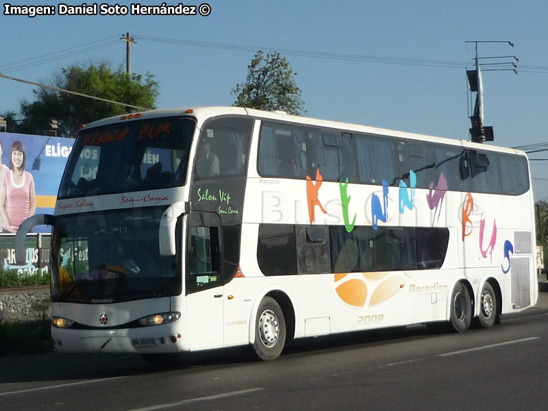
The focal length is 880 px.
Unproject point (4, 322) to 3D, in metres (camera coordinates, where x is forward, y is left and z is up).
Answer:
(18.02, 5.54, -2.40)

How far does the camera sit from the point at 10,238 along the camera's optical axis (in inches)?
1642

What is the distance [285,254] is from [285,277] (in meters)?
0.38

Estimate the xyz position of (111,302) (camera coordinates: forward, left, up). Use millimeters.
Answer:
(12438, 2300, -1376)

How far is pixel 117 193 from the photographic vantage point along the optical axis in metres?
12.9

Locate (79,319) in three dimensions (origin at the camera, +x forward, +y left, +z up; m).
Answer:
(12.72, 2.82, -1.66)

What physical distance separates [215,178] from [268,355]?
2.99 m

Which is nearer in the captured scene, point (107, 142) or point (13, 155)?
point (107, 142)

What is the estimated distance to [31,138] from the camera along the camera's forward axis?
43.7 m

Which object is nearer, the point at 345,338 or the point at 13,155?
the point at 345,338

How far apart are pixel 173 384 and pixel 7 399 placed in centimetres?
200

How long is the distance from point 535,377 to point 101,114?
2715 inches

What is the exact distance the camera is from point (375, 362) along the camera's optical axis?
12492mm

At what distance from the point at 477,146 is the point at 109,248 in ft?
33.3

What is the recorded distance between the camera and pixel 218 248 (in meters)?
12.9

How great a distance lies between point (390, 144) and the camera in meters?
17.1

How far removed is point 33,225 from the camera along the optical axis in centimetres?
1326

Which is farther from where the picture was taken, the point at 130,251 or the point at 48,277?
the point at 48,277

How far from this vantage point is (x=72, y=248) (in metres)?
13.0

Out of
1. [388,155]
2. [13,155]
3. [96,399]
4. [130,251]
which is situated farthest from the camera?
[13,155]

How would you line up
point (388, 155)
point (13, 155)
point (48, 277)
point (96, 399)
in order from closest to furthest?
point (96, 399) → point (388, 155) → point (48, 277) → point (13, 155)

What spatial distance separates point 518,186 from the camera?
68.7 feet

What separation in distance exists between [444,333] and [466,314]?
2.11 feet
